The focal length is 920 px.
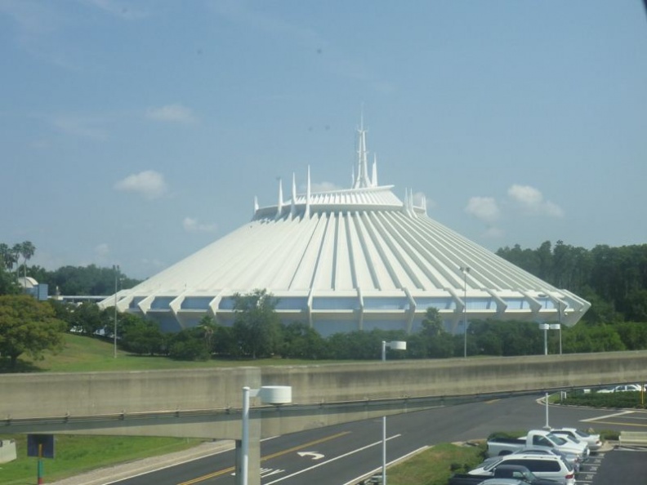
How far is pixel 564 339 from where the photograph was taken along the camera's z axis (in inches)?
2152

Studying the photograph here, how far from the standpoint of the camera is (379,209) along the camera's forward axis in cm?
7938

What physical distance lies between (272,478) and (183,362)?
28.2m

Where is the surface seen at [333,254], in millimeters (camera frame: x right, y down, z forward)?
(786, 912, 71125)

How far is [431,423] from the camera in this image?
39.2 m

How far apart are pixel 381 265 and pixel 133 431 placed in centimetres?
5021

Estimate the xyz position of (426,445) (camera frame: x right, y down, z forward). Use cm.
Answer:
(369, 725, 3297)

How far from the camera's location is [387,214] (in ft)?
260

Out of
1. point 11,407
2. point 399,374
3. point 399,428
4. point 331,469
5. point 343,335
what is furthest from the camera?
point 343,335

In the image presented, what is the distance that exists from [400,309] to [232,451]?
31582mm

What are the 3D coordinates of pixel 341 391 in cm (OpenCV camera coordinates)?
(43, 361, 2238)

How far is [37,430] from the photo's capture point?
61.2 feet

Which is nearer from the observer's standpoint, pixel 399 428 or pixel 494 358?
pixel 494 358

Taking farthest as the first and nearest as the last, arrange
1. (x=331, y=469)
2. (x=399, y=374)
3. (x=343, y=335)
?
(x=343, y=335) > (x=331, y=469) > (x=399, y=374)

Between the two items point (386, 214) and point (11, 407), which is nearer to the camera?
point (11, 407)

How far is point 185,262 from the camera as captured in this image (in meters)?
79.7

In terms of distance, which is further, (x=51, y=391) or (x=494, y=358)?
(x=494, y=358)

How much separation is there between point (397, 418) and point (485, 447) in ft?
29.9

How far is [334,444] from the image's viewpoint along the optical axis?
33.8 meters

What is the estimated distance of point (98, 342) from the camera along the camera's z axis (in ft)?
205

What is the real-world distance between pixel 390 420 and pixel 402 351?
11.6 m

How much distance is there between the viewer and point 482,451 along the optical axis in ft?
103

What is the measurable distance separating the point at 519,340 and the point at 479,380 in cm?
3119
